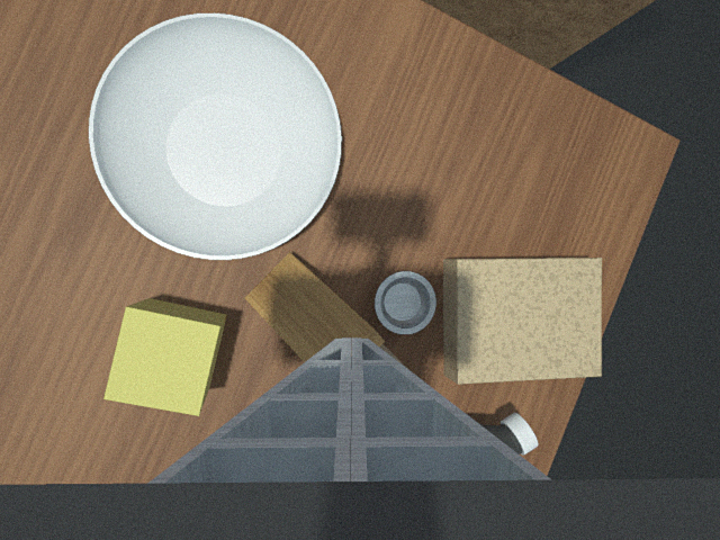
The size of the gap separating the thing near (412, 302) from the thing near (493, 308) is 1.0 centimeters.
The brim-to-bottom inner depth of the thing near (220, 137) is 4.6 centimeters.
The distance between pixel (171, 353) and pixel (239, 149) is 16.4 centimeters.
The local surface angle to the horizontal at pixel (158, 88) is 38 deg.
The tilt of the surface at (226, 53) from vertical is 46 deg.
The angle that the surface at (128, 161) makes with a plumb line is 46 deg.
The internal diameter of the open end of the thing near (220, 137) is 16.1 centimeters.
